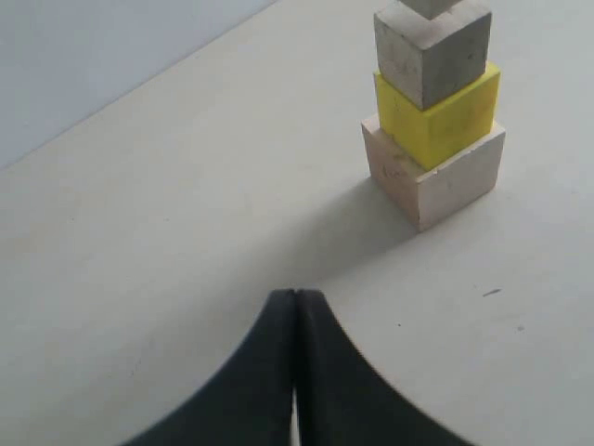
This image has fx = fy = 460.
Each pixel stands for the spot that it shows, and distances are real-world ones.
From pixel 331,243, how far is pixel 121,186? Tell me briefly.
Looks like 0.268 m.
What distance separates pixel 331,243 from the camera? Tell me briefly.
Depth: 0.424 m.
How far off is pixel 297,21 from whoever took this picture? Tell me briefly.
0.613 m, roughly.
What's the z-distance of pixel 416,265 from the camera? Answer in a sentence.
Pixel 416,265 sits about 0.392 m away.
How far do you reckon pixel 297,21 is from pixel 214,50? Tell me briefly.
0.118 m
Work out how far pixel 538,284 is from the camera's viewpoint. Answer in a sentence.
That's 0.358 m.
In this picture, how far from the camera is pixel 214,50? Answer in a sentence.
That's 0.627 m.
